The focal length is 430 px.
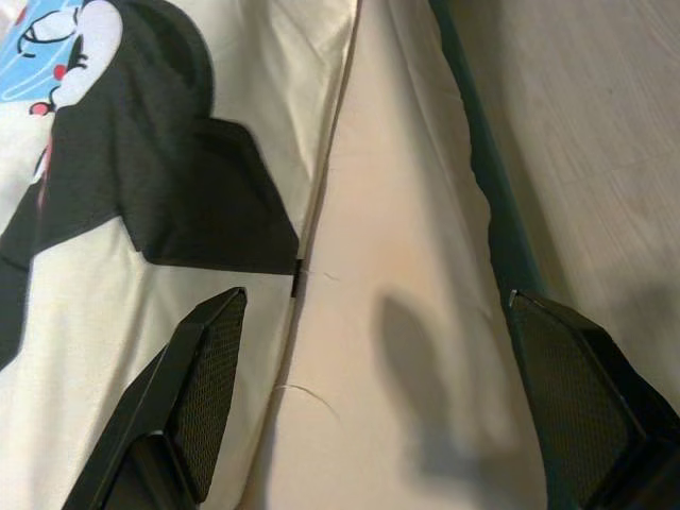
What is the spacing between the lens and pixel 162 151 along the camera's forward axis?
16.1 centimetres

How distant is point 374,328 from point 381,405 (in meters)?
0.034

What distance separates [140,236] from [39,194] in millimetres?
49

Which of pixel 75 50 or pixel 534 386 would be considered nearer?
pixel 534 386

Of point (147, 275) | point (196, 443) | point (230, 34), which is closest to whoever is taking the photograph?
point (196, 443)

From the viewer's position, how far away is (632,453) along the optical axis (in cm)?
6.8

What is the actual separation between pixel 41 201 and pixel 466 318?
0.585ft

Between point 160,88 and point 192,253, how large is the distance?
0.069 metres

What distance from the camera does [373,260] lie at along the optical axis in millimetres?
212

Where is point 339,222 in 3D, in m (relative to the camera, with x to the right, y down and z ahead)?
(-0.001, -0.014, 0.219)

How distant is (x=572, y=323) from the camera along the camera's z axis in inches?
3.45

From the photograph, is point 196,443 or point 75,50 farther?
point 75,50

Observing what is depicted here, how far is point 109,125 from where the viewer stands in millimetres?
162

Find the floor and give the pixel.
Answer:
(594,128)

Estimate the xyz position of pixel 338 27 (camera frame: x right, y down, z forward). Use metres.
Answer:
(-0.001, -0.134, 0.257)

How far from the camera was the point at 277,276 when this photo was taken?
192mm

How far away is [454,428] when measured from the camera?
6.97 inches

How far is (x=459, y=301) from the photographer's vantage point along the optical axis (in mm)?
201
